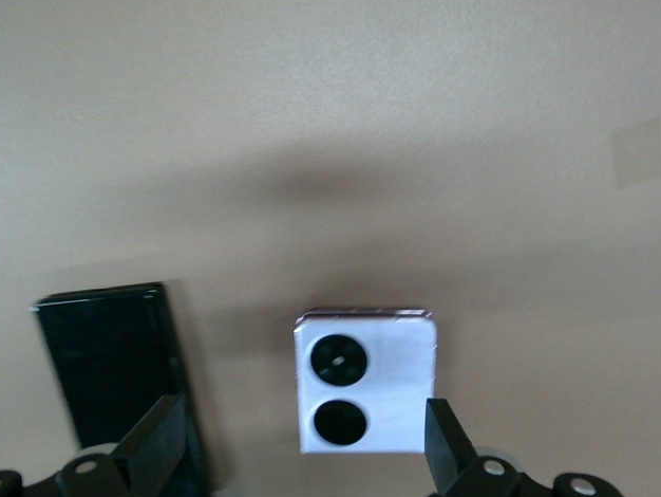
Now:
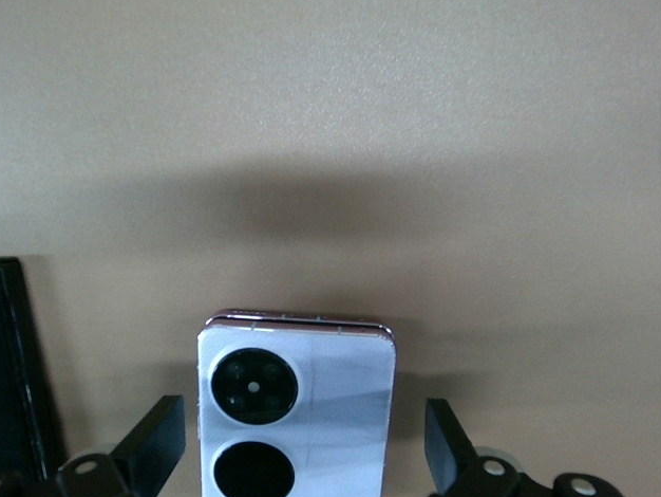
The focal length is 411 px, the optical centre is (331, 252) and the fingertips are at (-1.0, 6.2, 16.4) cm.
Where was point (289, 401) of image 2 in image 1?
[363, 369]
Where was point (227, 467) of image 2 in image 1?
[321, 419]
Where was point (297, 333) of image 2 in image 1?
[366, 322]
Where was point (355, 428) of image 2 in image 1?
[410, 386]
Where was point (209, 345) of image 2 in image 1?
[305, 334]
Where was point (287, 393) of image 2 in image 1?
[361, 364]
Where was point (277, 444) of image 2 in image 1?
[355, 400]
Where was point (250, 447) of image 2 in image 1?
[337, 403]
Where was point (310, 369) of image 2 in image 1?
[377, 346]
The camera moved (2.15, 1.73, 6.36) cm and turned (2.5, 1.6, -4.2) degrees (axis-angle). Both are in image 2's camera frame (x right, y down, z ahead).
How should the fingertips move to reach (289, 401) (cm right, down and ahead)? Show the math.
Same point in image 1: (363, 369)
Lens distortion: small
Corrected for the turn = (363, 369) rotated by (-2.5, -1.6, 4.2) degrees = (342, 390)
Shift in x = 342 − 289 = 53 px
Pixels from centre = 342 − 331 = 11 px
Depth = (focal length × move right − pixels from centre × move ahead) / shift = (411 × 2.15 − 11 × 6.36) / 53 = (883.65 − 69.96) / 53 = 813.69 / 53 = 15.4 cm
Right of the camera = (x − centre x) × depth / focal length = (289 − 331) × 15.4 / 411 = -1.6 cm
Down from the camera = (y − centre y) × depth / focal length = (401 − 252) × 15.4 / 411 = 5.6 cm
Offset = (right, down, depth) − fingertips = (-1.6, 5.6, 15.4) − (-1.0, 6.2, 16.4) = (-0.6, -0.6, -1.0) cm
Would the fingertips close on that exact spot? yes
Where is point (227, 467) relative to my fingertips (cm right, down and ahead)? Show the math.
Same point in image 1: (321, 419)
Lens distortion: small
Corrected for the turn = (321, 419) rotated by (-2.5, -1.6, 4.2) degrees = (296, 439)
Shift in x = 296 − 227 = 69 px
Pixels from centre = 296 − 331 = -35 px
Depth = (focal length × move right − pixels from centre × move ahead) / shift = (411 × 2.15 − (-35) × 6.36) / 69 = (883.65 − (-222.6)) / 69 = 1106.25 / 69 = 16.0 cm
Right of the camera = (x − centre x) × depth / focal length = (227 − 331) × 16.0 / 411 = -4.0 cm
Down from the camera = (y − centre y) × depth / focal length = (467 − 252) × 16.0 / 411 = 8.4 cm
Offset = (right, down, depth) − fingertips = (-4.0, 8.4, 16.0) − (-1.0, 6.2, 16.4) = (-3.0, 2.2, -0.4) cm
Would the fingertips close on that exact spot? no
